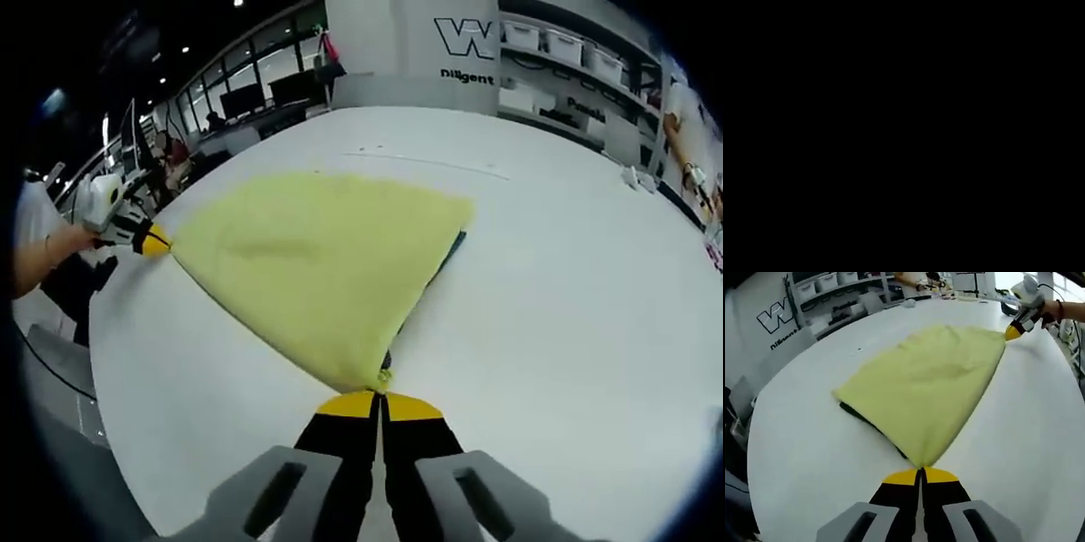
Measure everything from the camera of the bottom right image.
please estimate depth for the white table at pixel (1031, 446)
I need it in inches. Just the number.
4.3
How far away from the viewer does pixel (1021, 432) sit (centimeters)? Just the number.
12.5
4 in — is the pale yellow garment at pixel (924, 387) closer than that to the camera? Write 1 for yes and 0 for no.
0
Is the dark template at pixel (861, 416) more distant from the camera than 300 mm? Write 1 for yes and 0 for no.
0
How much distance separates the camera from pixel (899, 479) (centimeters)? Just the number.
9.1
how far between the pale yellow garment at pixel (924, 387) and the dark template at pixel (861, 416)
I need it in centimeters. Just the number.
9.7
